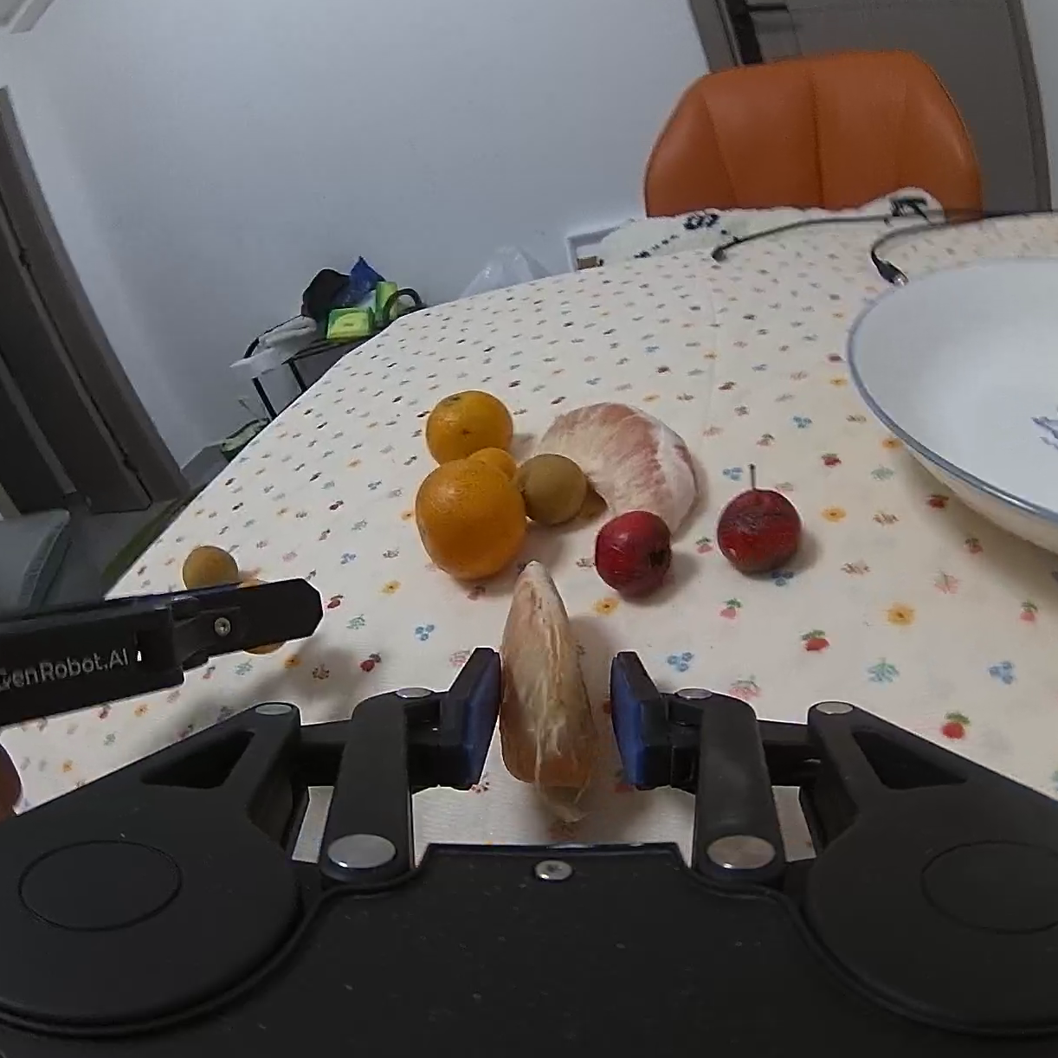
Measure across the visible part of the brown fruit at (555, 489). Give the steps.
Physical span ≈ 2.7 cm
Edge pixels: (544, 454), (566, 523)
Span in the image = sqrt((566 - 544)^2 + (523 - 454)^2) = 72 px
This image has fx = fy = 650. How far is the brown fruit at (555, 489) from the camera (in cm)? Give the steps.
Distance = focal length * physical span / span in the image = 650 * 2.7 / 72 = 24.4 cm
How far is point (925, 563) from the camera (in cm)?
17.0
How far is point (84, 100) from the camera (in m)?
1.64
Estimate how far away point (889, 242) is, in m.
0.40
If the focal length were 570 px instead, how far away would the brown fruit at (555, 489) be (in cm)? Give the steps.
Distance = focal length * physical span / span in the image = 570 * 2.7 / 72 = 21.4 cm
